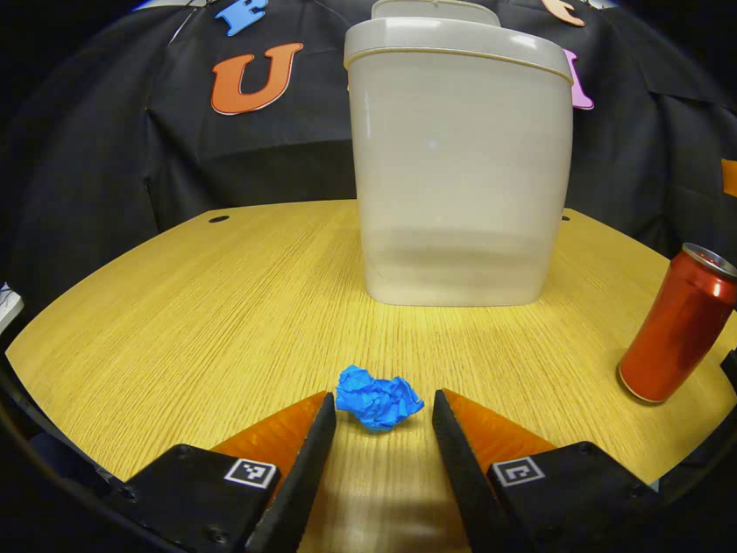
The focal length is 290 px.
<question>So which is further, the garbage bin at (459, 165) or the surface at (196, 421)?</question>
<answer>My answer is the garbage bin at (459, 165).</answer>
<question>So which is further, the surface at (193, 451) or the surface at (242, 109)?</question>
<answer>My answer is the surface at (242, 109).</answer>
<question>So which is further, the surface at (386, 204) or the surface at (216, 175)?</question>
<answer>My answer is the surface at (216, 175).</answer>
